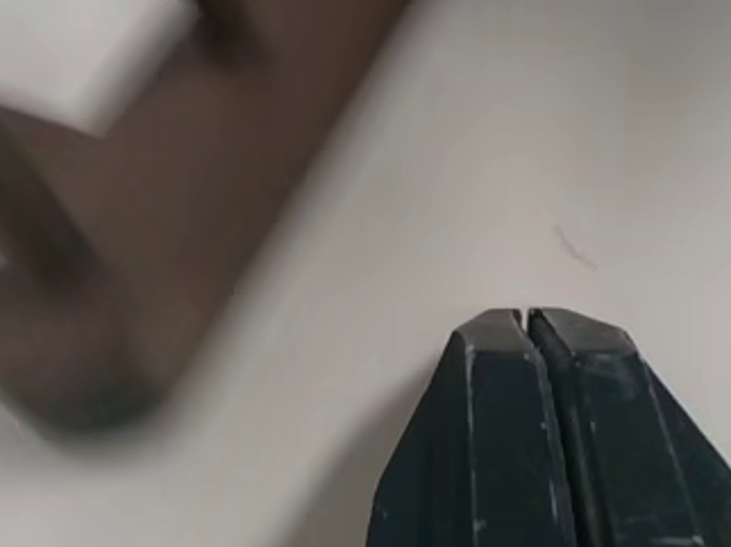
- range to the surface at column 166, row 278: 4.5 in
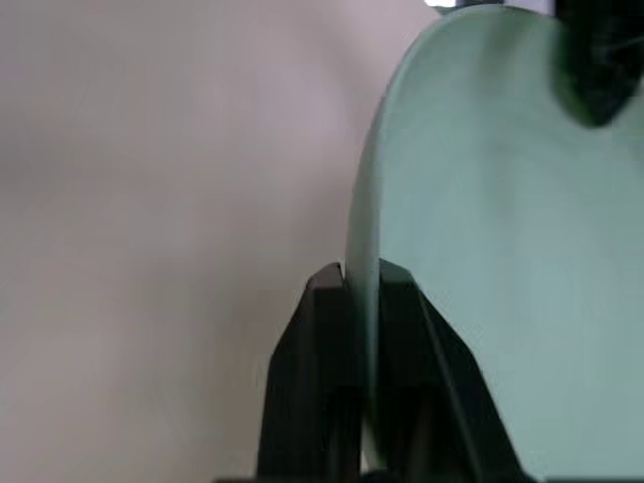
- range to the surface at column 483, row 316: 5.1 in
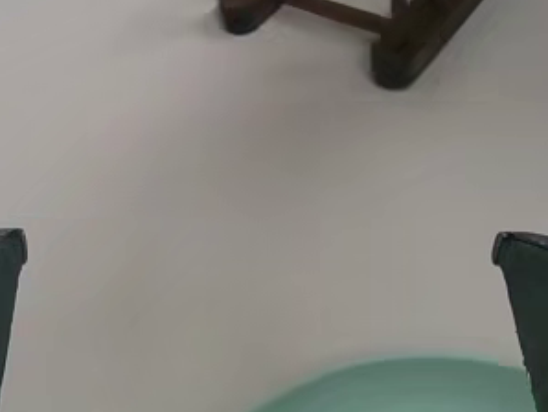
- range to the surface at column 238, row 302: 11.1 in
